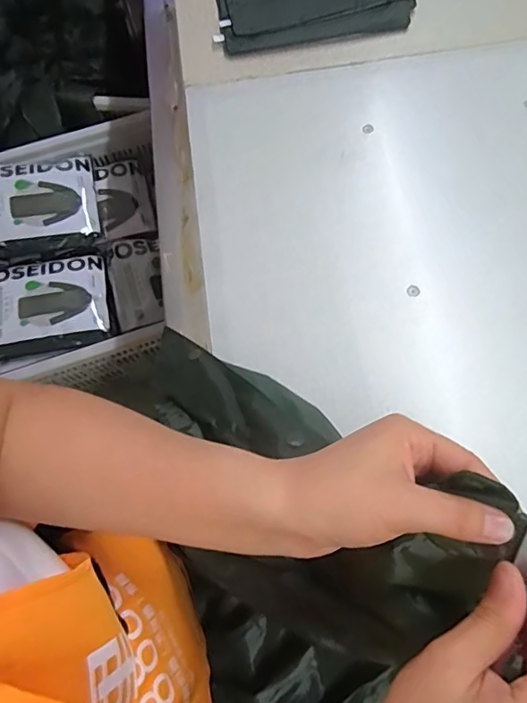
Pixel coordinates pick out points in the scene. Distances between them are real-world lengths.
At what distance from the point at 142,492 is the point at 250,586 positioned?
4.92 inches

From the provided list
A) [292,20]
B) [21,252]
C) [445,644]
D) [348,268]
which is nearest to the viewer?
[445,644]

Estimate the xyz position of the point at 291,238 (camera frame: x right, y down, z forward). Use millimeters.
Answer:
(35, -139, 605)

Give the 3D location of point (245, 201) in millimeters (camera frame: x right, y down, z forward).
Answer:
(-22, -189, 621)

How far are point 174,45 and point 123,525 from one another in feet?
2.31

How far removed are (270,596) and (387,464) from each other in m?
0.16

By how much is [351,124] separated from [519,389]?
1.289ft

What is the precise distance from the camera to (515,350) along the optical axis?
0.53 metres

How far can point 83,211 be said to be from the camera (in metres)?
1.16

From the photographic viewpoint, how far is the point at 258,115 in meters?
0.66

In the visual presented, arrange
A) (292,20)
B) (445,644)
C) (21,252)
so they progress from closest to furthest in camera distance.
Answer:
(445,644) < (292,20) < (21,252)

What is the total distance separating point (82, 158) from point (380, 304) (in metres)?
0.97

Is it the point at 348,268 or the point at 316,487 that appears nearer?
the point at 316,487

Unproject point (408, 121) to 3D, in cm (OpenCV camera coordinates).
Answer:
(19.1, -30.4, 63.5)

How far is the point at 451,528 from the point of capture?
0.762 ft

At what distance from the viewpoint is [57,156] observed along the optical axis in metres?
1.21

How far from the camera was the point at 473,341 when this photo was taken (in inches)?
21.25

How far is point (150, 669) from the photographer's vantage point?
1.160ft

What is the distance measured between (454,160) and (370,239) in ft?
0.52

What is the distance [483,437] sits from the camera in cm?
50.3

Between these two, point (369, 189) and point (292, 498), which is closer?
point (292, 498)

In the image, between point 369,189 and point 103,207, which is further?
point 103,207

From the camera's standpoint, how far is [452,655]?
220 millimetres
